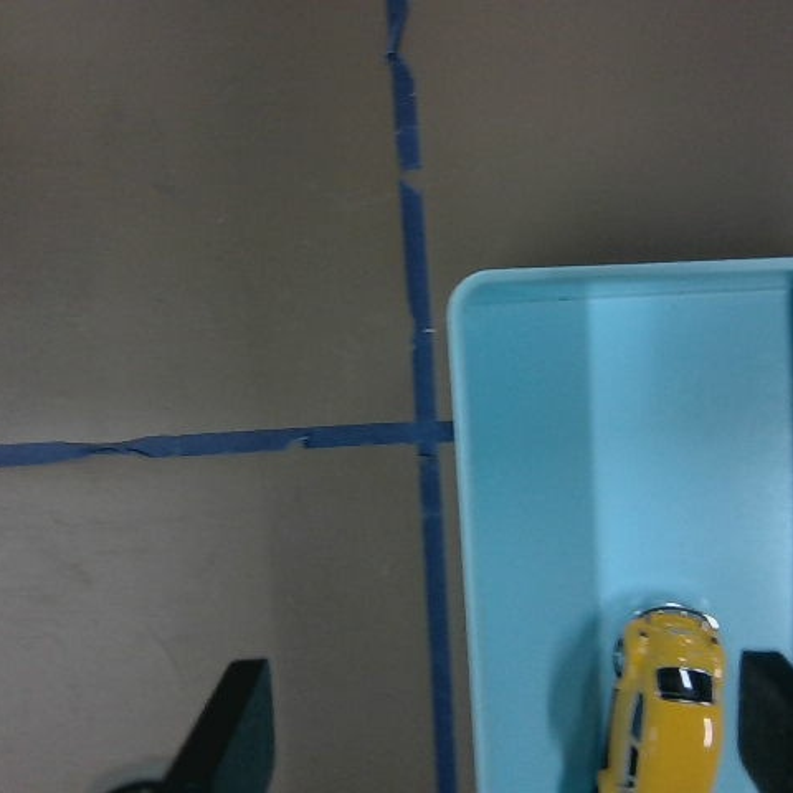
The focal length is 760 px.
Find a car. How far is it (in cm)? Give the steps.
Pixel: (668, 660)
Opposite edges: (613, 696), (720, 702)
Size in pixels = √((720 − 613)² + (702 − 696)²) = 107 px
True size ≈ 4.8 cm
Distance from the camera = focal length × true size / size in pixels = 760 × 4.8 / 107 = 34.1 cm
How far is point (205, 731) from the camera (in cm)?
12.0
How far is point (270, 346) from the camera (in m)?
0.347
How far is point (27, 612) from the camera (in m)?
0.354
